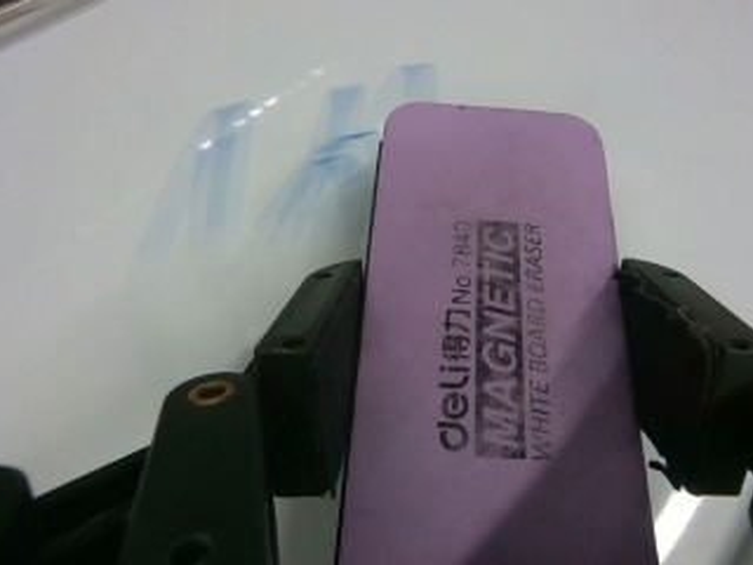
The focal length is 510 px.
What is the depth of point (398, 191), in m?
0.095
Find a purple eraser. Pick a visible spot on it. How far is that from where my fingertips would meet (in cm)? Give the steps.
Where the fingertips would meet: pixel (486, 316), depth ~ 11.4 cm
Purple eraser: pixel (495, 476), depth ~ 7.5 cm
Ahead = object depth - fingertip depth = 7.5 - 11.4 = -3.9 cm
Right of the fingertips ~ -0.2 cm
Down from the fingertips ~ 2.1 cm
Straight-line distance = sqrt(ahead**2 + right**2 + down**2) = sqrt((-3.9)**2 + (-0.2)**2 + 2.1**2) = 4.4 cm
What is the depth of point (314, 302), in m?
0.080
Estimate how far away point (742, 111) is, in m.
0.166
